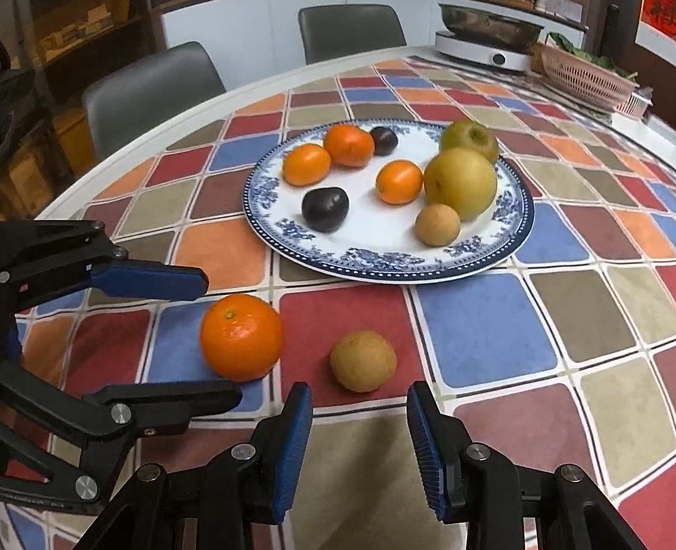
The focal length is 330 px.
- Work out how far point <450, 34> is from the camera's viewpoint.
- 0.602 m.
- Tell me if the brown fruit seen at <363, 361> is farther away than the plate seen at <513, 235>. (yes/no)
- no
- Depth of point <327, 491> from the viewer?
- Around 0.111 m.
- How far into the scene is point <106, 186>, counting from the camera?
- Close to 0.305 m.
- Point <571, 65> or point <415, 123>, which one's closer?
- That's point <415, 123>.
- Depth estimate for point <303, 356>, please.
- It's roughly 0.154 m from the lens.
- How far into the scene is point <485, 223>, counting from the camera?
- Point <485, 223> sits about 0.198 m away.
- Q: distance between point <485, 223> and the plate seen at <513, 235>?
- Roughly 0.022 m in a straight line.
